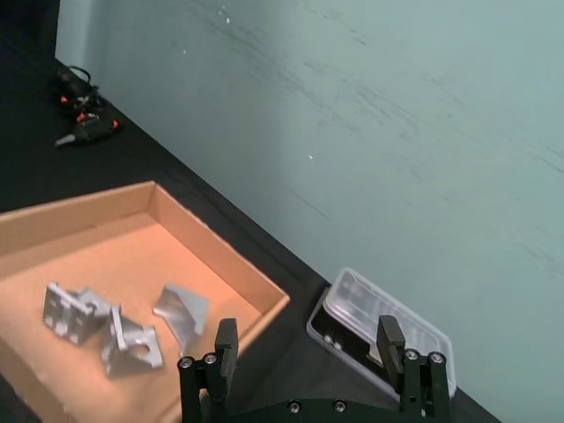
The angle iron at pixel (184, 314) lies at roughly 288 mm from the camera.
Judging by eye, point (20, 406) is 209 mm from the camera.
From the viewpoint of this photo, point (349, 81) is 658 mm away.
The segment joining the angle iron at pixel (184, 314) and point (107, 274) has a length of 85 mm.
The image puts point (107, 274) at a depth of 312 mm.
